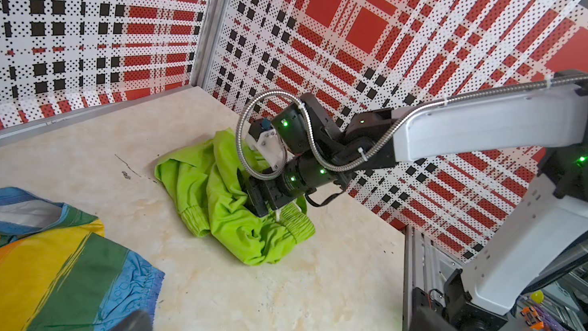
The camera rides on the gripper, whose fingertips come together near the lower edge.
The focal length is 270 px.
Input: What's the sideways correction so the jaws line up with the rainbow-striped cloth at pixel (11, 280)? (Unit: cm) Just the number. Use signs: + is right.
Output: -26.6
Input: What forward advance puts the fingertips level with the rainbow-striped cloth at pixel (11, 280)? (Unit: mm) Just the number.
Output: 137
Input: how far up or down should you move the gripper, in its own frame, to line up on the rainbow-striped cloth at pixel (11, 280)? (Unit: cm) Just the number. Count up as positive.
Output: -12.4
